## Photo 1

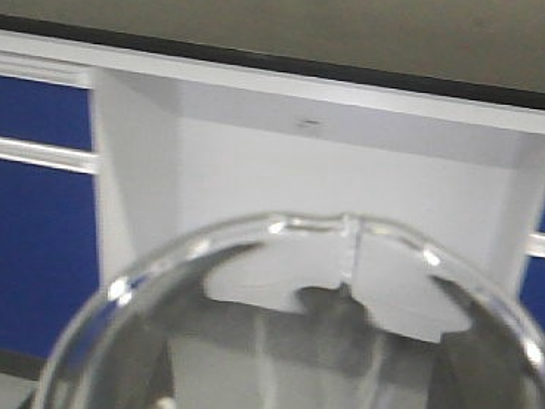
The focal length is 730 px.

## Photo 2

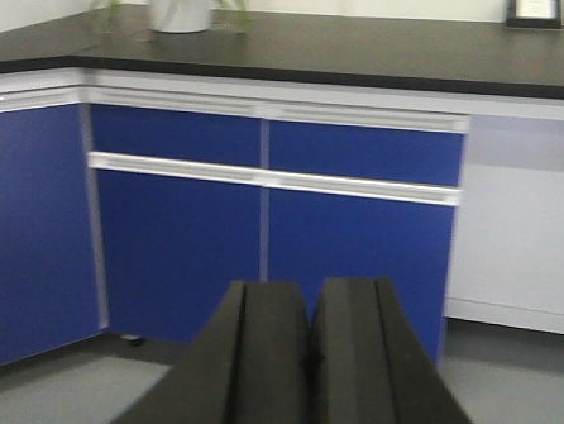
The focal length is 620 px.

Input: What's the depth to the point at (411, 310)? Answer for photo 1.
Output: 105 millimeters
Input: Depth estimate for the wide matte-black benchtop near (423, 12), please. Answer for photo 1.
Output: 1209 millimeters
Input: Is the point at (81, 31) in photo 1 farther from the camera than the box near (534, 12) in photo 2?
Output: No
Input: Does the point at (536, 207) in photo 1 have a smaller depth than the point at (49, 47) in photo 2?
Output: Yes
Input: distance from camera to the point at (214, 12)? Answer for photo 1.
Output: 1136 millimeters
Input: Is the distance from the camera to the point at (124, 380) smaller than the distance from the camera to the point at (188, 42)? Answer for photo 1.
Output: Yes
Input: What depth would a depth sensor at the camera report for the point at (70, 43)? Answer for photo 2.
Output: 1355 millimeters
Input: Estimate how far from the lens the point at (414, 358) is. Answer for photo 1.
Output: 106 millimeters
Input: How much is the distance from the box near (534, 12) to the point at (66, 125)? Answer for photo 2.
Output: 1192 millimeters
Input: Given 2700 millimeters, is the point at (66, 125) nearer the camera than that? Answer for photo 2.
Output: Yes
